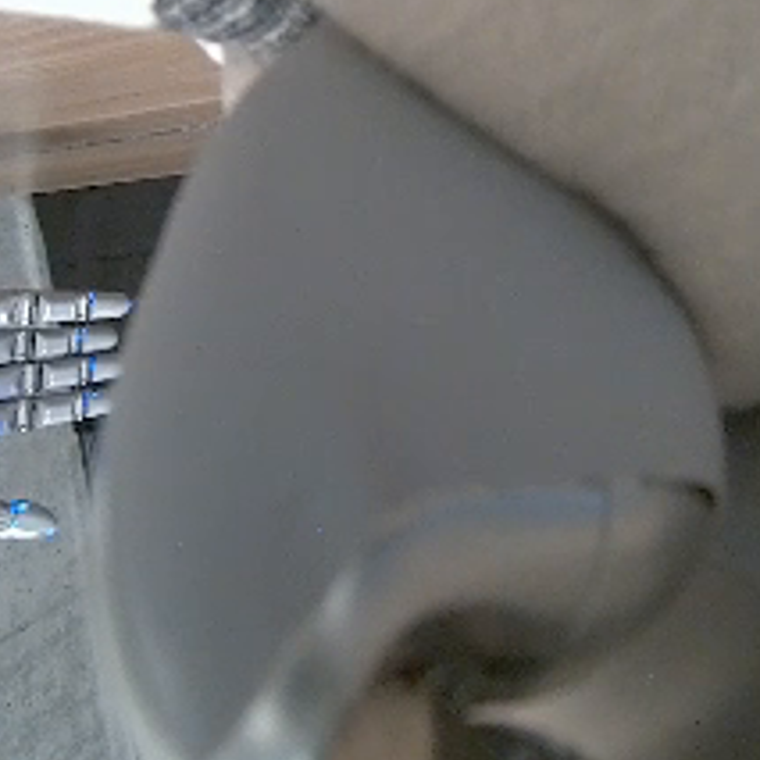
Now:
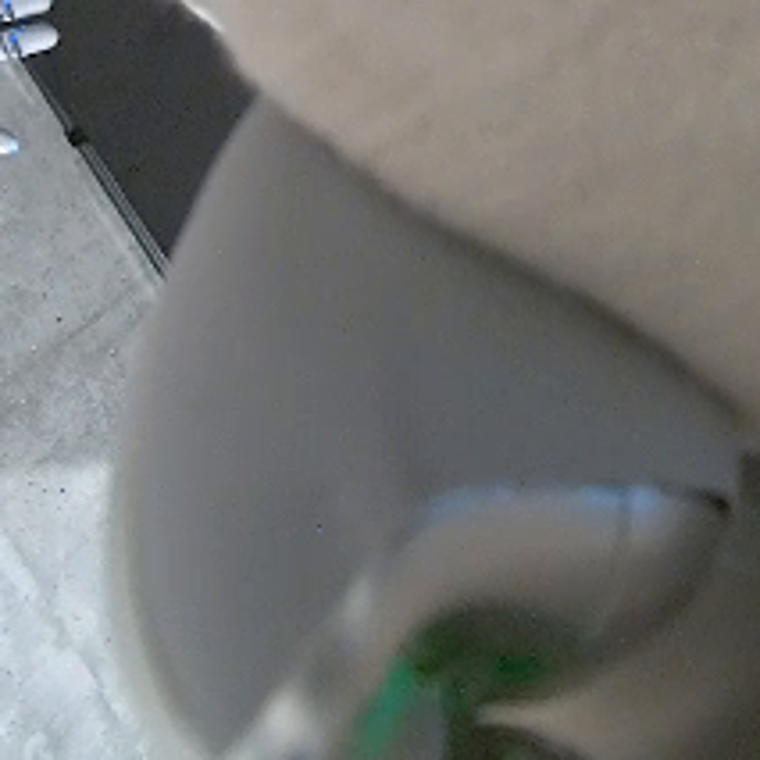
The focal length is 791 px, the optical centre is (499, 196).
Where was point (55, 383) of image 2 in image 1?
out of view
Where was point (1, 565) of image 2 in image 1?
out of view
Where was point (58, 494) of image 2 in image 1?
out of view
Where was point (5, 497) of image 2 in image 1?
out of view
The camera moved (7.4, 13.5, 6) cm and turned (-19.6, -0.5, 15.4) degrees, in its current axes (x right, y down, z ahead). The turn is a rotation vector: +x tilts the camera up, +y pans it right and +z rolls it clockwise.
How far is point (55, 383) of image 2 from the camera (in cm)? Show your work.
Same point in image 1: out of view, so can't triangulate
Depth by eye ≈ 107.5 cm
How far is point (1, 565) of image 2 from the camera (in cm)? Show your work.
Same point in image 1: out of view, so can't triangulate
Depth by eye ≈ 95.3 cm
